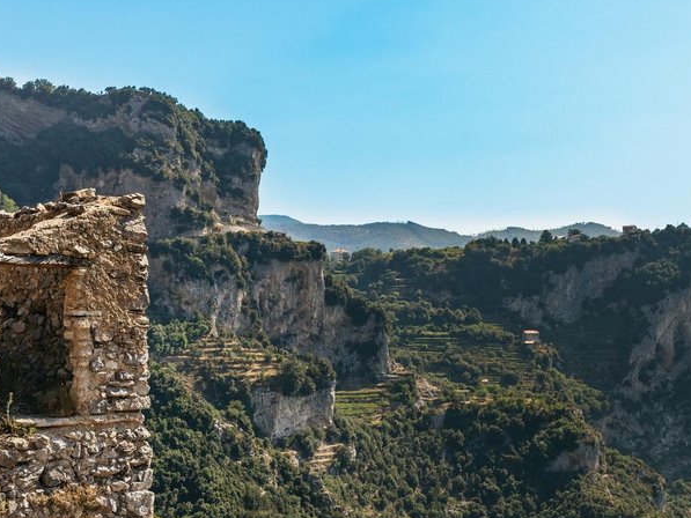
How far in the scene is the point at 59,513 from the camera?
6342mm

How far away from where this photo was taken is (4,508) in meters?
6.06

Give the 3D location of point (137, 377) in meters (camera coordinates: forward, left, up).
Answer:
(7.10, 1.90, -1.08)

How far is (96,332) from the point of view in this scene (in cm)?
689

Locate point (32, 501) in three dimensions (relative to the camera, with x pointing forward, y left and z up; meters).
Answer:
(6.22, 2.58, -1.99)

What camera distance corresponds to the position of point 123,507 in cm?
676

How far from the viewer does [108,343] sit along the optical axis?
6932 mm

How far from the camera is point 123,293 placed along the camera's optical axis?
7.13 meters

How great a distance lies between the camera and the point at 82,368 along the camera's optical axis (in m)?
6.78

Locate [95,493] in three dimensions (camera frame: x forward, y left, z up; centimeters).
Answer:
(657, 215, -201)

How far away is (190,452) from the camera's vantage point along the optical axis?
74.7m

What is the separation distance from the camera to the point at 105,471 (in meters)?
6.71
